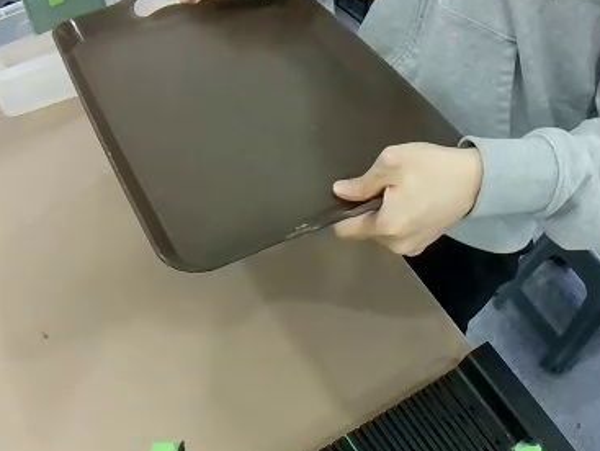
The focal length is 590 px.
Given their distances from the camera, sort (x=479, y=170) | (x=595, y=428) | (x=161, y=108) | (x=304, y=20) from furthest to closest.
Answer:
(x=595, y=428) > (x=304, y=20) > (x=161, y=108) > (x=479, y=170)

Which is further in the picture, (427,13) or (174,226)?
(427,13)

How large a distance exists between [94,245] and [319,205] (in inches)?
13.00

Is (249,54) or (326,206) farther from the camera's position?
(249,54)

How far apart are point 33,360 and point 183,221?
0.902 feet

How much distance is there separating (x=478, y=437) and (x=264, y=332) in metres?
0.251

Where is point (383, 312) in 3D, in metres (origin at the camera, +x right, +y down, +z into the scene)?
(0.093, 0.097, 0.643)

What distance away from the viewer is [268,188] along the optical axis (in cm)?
49.8

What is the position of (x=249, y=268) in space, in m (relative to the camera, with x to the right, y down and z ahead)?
(-0.059, 0.049, 0.672)

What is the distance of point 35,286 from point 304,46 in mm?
415

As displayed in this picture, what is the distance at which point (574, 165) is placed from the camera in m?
0.446

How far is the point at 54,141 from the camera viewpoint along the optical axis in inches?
31.16

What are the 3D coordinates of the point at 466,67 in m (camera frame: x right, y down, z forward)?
(0.174, -0.171, 0.594)

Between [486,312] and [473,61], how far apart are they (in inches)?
47.32

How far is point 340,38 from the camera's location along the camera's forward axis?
25.21 inches

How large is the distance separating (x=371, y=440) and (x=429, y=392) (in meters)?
0.079

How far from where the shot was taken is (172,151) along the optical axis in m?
0.516

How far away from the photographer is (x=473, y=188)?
17.96 inches

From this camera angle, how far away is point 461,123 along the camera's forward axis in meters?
0.628

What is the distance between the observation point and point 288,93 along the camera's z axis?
58.3 cm

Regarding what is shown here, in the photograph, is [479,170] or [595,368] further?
[595,368]

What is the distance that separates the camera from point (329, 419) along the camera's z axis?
1.850ft

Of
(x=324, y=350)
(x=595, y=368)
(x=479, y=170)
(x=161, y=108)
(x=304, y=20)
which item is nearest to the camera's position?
(x=479, y=170)
